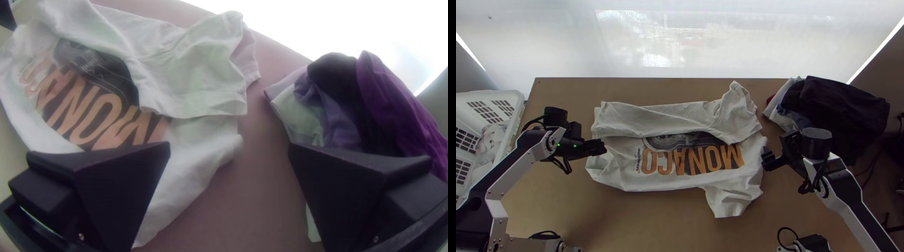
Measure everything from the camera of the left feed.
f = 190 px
Determine whether the spot at pixel (304, 14) is positioned at a distance of less than 200 mm from the camera.
=> nope
Could you work out the distance between the shirt near (185, 165) and the spot at pixel (159, 18)?
=> ~336 mm
which is deeper the spot at pixel (356, 47) or the shirt near (185, 165)
=> the spot at pixel (356, 47)
Where along the depth axis is the spot at pixel (85, 7), counting from the camera?
=> ~297 mm
Give the depth of the spot at pixel (268, 174) relative to the camera.
=> ~265 mm
For this image, determine the depth of the spot at pixel (356, 134).
=> ~181 mm
hey which is further back, the spot at pixel (288, 138) or the spot at pixel (159, 18)
=> the spot at pixel (159, 18)
I need the actual distance from the spot at pixel (356, 47) to the spot at pixel (288, 138), not the on-screen one.
=> ~432 mm
